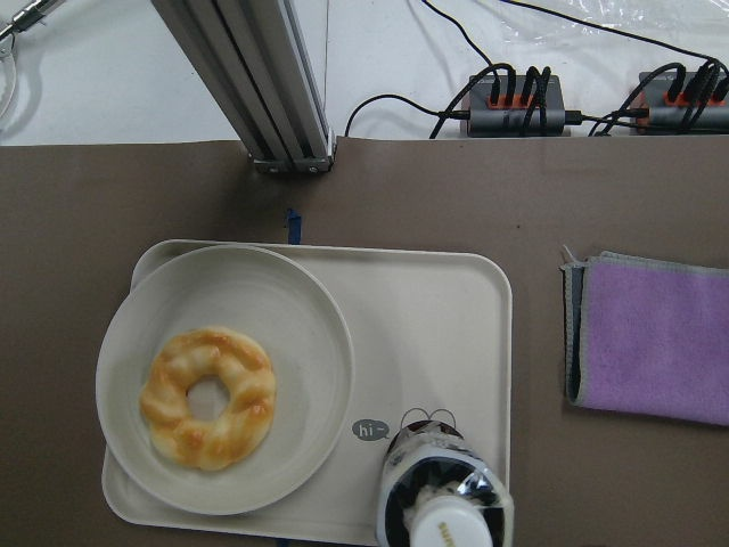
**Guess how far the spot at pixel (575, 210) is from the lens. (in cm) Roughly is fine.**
43 cm

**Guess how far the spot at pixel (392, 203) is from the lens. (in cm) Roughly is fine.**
44 cm

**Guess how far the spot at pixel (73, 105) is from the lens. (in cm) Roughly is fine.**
60 cm

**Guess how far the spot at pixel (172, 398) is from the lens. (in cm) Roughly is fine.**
39 cm

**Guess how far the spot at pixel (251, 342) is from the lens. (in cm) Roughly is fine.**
40 cm

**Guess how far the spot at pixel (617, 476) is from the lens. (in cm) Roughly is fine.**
39 cm

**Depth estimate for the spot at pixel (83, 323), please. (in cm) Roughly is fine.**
44 cm

